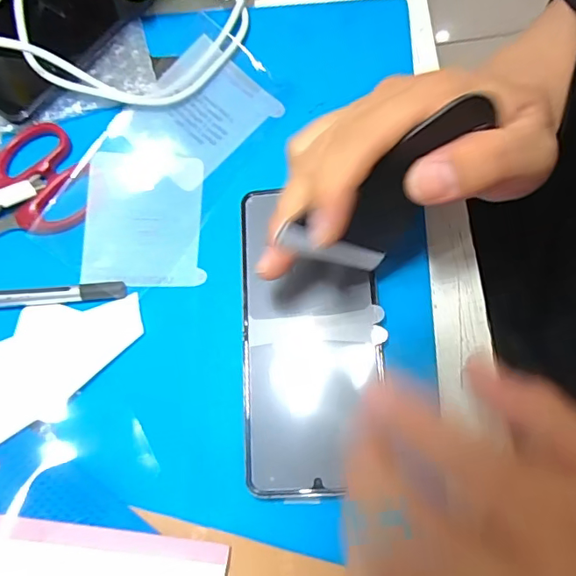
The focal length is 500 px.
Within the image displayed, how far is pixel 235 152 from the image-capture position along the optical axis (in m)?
0.306

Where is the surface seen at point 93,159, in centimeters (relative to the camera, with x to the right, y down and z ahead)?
(-11.3, -7.4, 30.2)

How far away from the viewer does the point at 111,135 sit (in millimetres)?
306

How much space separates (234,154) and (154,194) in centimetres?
5.2

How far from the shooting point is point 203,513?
0.789 feet

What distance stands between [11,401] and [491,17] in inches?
53.10

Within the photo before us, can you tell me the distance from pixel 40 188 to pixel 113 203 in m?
0.043

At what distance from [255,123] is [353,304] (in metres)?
0.130

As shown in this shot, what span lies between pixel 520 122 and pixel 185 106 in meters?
0.193

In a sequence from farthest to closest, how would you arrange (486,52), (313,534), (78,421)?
(486,52)
(78,421)
(313,534)

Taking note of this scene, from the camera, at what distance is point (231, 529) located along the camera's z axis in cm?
23.6

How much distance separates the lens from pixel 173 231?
294 millimetres

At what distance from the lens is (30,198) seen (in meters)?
0.297

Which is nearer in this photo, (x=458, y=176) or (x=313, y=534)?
(x=458, y=176)

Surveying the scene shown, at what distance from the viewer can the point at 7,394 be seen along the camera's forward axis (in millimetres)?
264

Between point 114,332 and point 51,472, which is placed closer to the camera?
point 51,472

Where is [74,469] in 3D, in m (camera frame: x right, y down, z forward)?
(-0.106, 0.090, 0.244)

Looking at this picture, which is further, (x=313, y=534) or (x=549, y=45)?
(x=549, y=45)

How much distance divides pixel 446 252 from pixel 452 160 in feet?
0.290

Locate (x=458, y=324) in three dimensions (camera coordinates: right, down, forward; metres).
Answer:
(0.090, 0.020, 0.262)

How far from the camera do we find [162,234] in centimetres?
29.4

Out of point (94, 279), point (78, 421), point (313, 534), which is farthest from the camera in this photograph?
point (94, 279)

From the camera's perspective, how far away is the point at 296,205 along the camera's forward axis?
20.8cm
